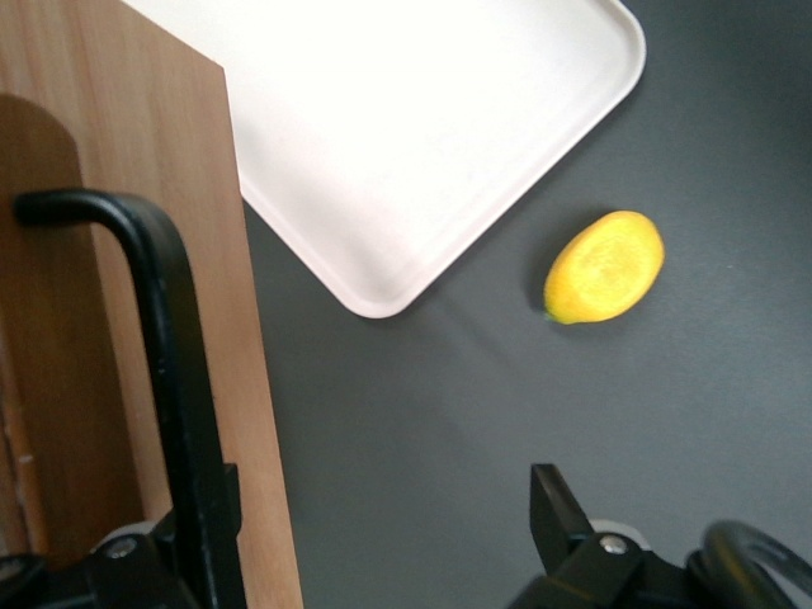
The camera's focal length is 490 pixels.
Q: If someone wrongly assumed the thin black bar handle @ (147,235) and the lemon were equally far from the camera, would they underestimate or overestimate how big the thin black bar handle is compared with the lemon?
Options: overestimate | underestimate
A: overestimate
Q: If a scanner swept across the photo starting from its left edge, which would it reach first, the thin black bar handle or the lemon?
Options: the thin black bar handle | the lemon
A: the thin black bar handle
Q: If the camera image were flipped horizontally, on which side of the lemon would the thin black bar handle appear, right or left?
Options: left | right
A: right
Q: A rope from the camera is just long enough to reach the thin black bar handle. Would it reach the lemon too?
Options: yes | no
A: no
